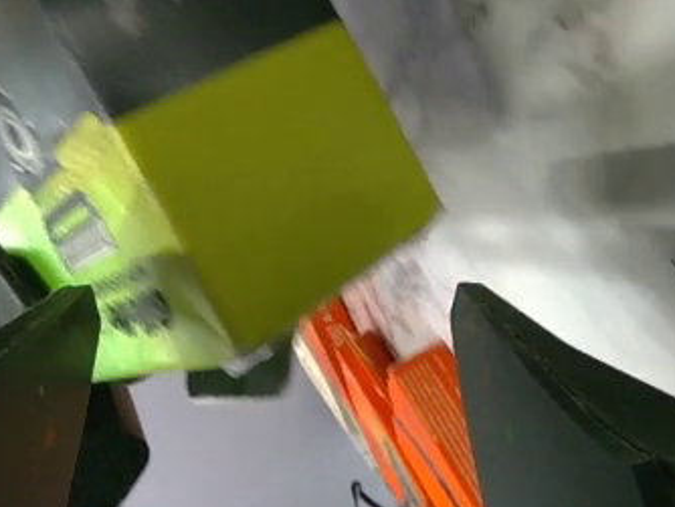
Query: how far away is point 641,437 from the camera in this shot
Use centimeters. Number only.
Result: 7.8
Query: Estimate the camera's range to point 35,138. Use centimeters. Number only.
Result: 14.8
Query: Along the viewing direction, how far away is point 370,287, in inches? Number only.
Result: 16.0
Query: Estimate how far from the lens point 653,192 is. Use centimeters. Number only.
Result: 12.8
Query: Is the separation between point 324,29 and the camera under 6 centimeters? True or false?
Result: False
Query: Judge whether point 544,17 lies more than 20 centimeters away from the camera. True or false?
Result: False
